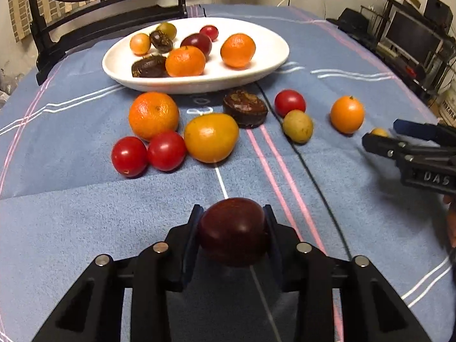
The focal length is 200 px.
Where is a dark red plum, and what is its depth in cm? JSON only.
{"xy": [233, 231], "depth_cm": 8.7}
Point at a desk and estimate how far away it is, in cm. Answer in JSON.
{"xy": [74, 208], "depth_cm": 11.9}
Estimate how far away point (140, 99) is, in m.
0.144
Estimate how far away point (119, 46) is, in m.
0.228
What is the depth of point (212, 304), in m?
0.094
